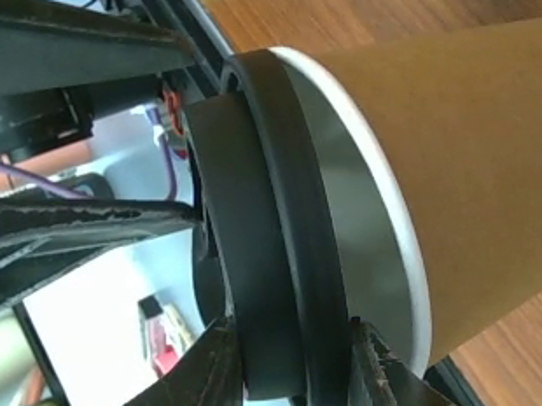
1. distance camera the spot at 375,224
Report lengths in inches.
around 5.6 in
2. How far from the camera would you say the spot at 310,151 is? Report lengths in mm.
around 127 mm
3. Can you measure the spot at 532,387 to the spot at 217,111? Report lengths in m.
around 0.199 m
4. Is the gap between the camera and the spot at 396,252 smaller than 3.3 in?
no
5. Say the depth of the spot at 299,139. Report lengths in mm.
around 128 mm
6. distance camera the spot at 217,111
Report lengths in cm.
around 14.2 cm
